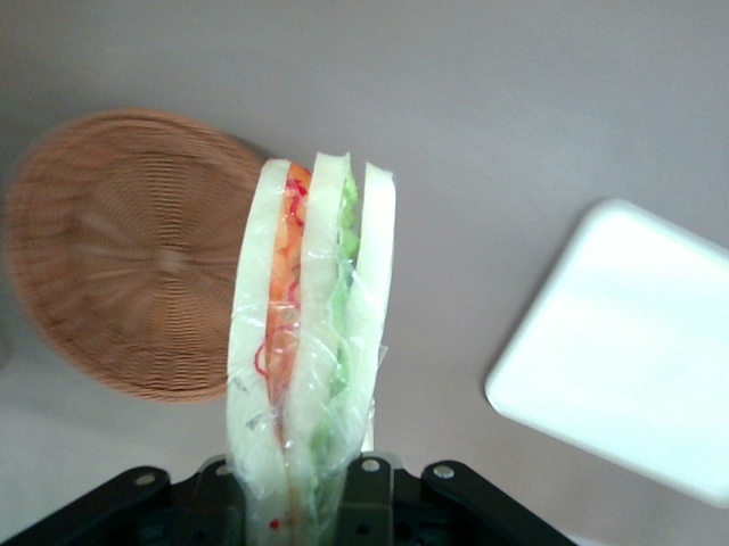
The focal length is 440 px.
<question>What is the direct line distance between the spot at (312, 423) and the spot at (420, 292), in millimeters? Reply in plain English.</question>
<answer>The Euclidean distance from the spot at (312, 423) to the spot at (420, 292) measures 385 mm.</answer>
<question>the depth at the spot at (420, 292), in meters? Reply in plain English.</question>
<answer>In this image, the depth of the spot at (420, 292) is roughly 0.486 m.</answer>
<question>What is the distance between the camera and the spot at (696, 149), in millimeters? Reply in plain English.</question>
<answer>Relative to the camera, the spot at (696, 149) sits at a depth of 437 mm.</answer>
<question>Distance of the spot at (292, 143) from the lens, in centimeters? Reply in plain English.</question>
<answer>From the lens, the spot at (292, 143) is about 43.9 cm away.</answer>
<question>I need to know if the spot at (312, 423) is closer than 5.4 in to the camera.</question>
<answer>yes</answer>
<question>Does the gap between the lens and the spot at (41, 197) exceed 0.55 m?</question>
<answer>no</answer>
